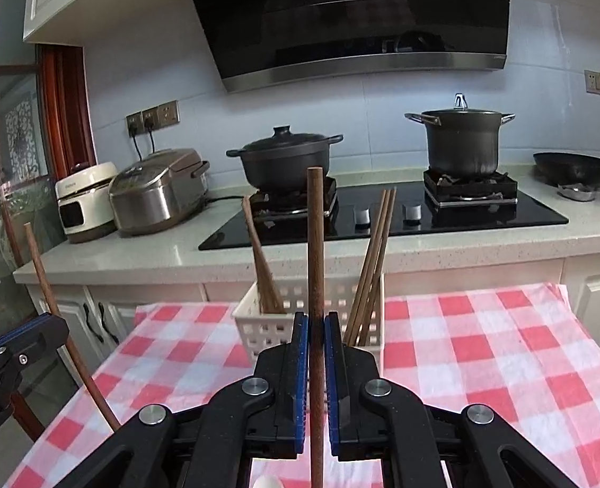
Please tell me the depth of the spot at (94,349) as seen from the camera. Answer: 824 mm
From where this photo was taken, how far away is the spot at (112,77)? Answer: 1079 mm
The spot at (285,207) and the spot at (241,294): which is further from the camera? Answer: The spot at (285,207)
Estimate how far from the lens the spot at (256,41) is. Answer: 813 mm
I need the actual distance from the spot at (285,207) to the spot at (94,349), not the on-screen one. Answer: 727 mm
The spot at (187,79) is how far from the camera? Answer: 1043 mm
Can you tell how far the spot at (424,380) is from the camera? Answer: 367 mm
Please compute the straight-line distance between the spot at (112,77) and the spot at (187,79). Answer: 389 mm
